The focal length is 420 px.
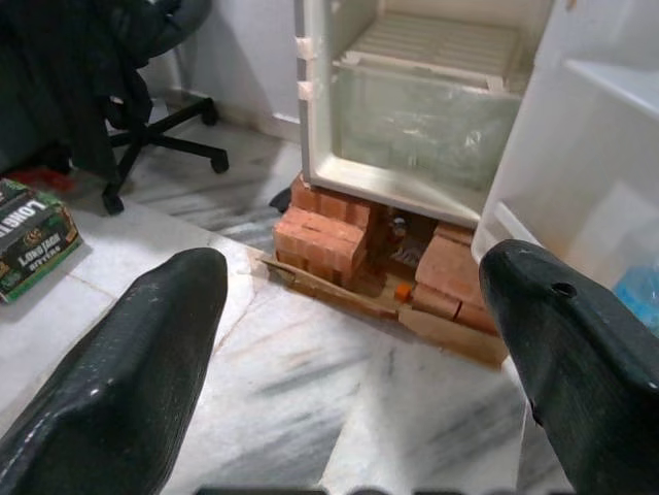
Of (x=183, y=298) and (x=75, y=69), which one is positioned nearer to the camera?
(x=183, y=298)

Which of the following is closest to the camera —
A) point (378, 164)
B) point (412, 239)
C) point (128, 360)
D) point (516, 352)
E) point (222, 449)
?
point (128, 360)

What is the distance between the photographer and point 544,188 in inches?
23.56

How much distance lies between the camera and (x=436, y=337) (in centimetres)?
89.4

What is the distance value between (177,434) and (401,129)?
853mm

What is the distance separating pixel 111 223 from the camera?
1178 mm

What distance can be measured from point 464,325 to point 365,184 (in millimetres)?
361

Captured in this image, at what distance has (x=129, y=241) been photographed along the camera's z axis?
3.700ft

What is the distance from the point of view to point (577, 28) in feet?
1.433

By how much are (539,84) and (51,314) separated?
1.072 meters

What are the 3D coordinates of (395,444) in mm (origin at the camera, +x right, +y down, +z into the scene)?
(119, 363, 768)

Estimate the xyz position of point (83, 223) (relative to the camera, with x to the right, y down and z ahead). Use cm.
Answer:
(-69.8, -6.8, 117.8)

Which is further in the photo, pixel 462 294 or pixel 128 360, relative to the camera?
pixel 462 294

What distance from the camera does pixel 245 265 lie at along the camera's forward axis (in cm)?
105.7

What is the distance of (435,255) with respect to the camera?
2.804 feet

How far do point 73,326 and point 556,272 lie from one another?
108.4 cm

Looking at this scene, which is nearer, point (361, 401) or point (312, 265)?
point (361, 401)

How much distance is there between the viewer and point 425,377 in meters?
0.852

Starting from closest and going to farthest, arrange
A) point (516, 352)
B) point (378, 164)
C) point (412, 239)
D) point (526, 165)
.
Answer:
point (516, 352)
point (526, 165)
point (378, 164)
point (412, 239)

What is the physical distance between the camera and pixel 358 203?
93.0cm

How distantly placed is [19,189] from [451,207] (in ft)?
3.400

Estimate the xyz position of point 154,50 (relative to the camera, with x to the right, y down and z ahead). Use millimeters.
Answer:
(-404, -453, 957)

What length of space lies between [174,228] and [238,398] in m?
0.543
